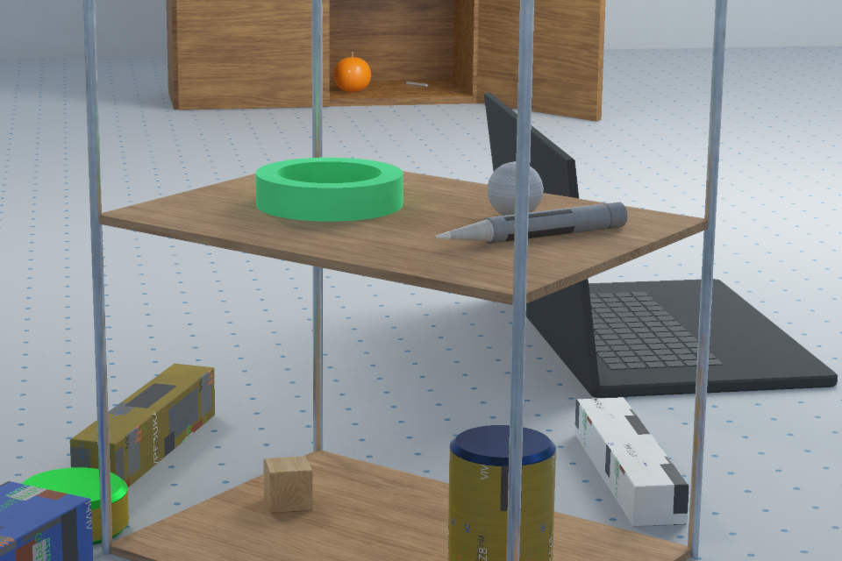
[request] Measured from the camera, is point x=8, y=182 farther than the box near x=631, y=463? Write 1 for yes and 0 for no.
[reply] 1
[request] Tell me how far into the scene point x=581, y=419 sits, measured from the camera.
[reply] About 1.67 m.
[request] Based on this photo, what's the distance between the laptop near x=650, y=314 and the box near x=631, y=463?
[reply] About 0.51 m.
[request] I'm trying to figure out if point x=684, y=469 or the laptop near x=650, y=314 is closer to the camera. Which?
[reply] Point x=684, y=469.
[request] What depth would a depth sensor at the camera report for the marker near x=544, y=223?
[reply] About 1.31 m.
